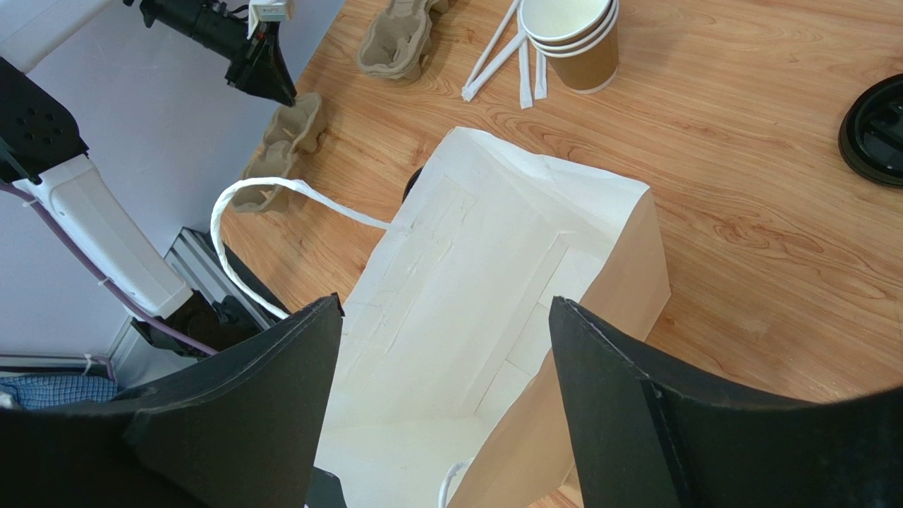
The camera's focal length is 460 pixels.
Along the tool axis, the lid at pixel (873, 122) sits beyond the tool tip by 8.9 in.
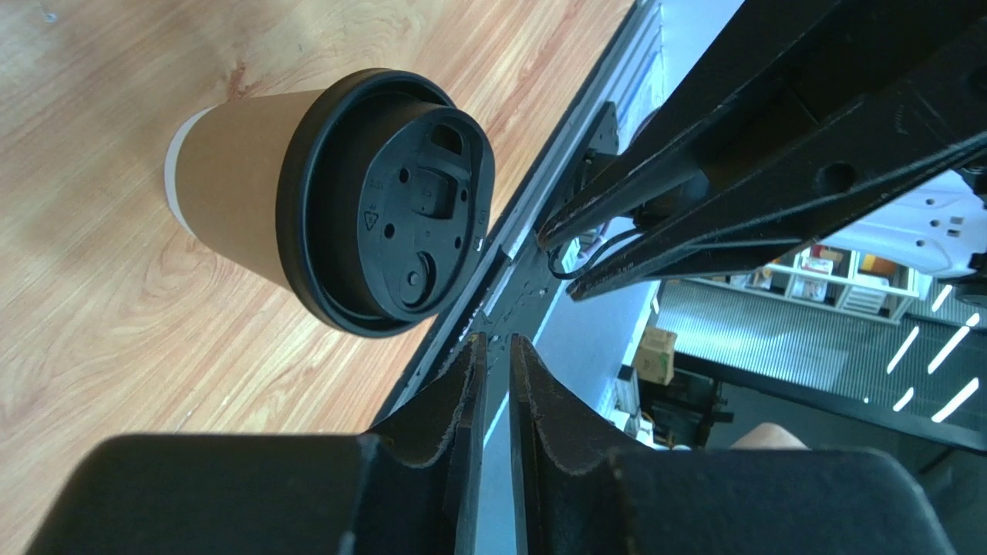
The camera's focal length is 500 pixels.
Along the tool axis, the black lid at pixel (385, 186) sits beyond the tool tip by 1.2 in.
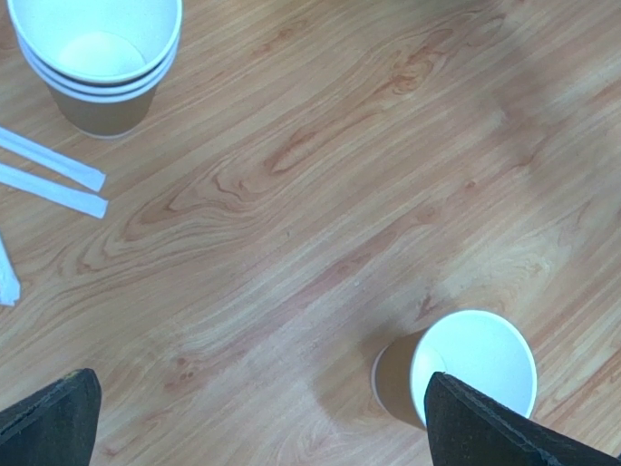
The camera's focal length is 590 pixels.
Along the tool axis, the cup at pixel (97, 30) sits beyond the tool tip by 9.3 in.
